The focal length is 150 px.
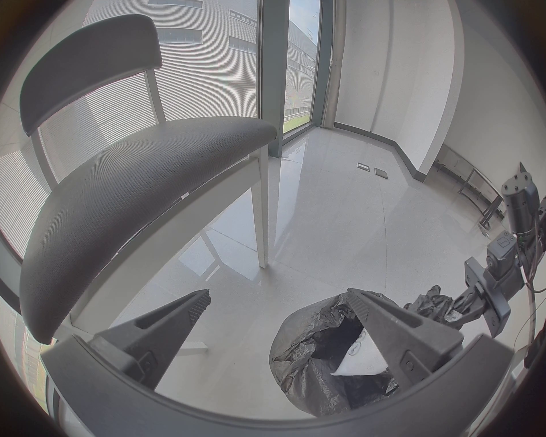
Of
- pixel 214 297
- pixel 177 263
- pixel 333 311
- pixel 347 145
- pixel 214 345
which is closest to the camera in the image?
pixel 333 311

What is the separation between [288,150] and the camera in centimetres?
124.5

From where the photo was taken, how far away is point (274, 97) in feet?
2.648

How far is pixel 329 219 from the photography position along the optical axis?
0.683 meters

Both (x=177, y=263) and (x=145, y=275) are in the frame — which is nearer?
(x=145, y=275)

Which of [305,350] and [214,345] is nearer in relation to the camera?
[305,350]

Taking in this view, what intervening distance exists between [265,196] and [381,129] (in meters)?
2.720

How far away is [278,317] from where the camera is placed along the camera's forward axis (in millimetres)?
393

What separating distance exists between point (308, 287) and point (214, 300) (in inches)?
12.25

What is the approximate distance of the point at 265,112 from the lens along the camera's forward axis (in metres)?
0.899

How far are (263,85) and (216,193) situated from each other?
1.032 metres

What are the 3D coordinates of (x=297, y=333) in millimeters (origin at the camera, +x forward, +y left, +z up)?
(185, -37, -172)

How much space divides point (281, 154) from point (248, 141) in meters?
1.116

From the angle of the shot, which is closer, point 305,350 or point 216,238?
point 305,350

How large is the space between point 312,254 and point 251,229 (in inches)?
10.60

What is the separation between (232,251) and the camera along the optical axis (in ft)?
1.798

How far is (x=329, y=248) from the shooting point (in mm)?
570

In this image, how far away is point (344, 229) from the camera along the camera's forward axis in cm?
64.2

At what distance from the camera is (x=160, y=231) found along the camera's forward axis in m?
0.119

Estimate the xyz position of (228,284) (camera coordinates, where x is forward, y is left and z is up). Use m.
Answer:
(0.458, 0.149, -0.219)

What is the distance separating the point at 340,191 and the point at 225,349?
3.040 feet

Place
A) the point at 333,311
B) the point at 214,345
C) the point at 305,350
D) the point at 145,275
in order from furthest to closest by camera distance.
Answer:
the point at 214,345 → the point at 333,311 → the point at 305,350 → the point at 145,275

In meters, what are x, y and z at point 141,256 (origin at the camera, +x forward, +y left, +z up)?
(0.105, 0.119, -0.034)
